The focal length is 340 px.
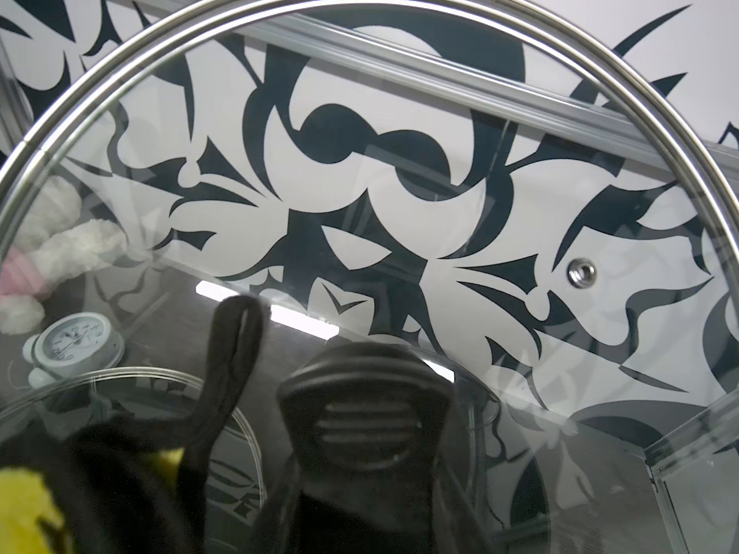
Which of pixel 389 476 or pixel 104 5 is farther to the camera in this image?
pixel 104 5

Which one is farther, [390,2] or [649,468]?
[649,468]

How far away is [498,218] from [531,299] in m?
0.132

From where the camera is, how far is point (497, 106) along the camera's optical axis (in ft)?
1.151

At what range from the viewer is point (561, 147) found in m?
0.377

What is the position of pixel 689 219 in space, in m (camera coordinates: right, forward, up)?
(0.359, 0.376, 0.060)

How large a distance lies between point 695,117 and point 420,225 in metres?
0.302

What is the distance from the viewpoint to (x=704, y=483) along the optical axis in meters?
0.479

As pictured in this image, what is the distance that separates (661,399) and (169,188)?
85.0cm

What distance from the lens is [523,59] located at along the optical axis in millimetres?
344

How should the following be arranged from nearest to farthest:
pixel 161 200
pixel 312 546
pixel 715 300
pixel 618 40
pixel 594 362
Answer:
pixel 312 546 < pixel 618 40 < pixel 715 300 < pixel 594 362 < pixel 161 200

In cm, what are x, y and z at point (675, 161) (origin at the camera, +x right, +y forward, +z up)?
(10.8, 11.8, 3.8)

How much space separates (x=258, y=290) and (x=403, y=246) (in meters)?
0.305

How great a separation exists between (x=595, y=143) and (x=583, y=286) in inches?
7.47

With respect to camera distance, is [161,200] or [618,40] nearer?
[618,40]

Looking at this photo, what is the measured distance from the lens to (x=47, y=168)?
12.9 centimetres

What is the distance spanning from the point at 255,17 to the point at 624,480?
2.323 ft

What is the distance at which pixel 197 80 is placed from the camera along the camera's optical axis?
0.462 metres

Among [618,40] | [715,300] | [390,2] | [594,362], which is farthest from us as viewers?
[594,362]

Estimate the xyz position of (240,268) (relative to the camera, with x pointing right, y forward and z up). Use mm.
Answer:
(-237, 636, 14)

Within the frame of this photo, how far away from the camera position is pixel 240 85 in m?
0.449

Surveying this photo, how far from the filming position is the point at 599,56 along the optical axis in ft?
0.376

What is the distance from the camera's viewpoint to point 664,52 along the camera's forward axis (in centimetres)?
31.0
